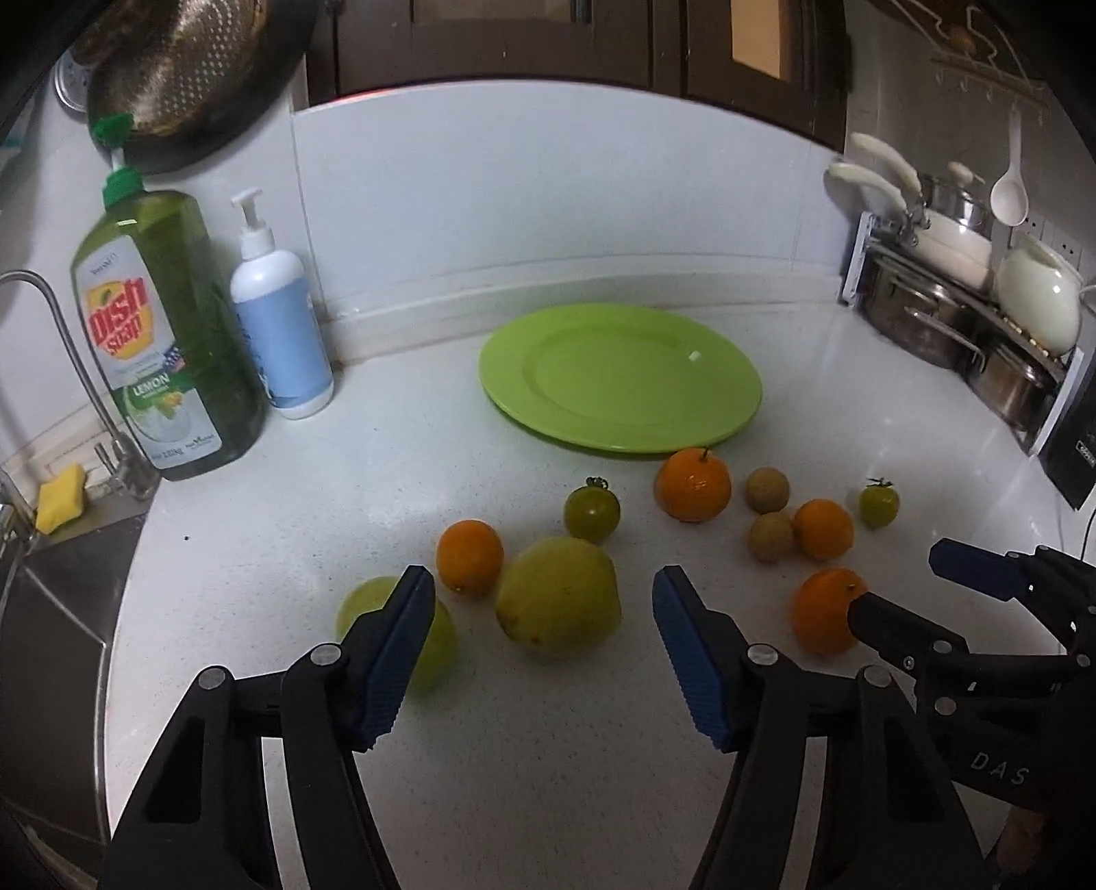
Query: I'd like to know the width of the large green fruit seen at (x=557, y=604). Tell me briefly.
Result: My estimate is 4.7 cm.
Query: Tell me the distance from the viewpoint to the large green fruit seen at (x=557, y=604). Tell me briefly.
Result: Roughly 14.6 cm.
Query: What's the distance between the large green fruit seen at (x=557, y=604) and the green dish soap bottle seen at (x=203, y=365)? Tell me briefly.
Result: Just about 27.8 cm.
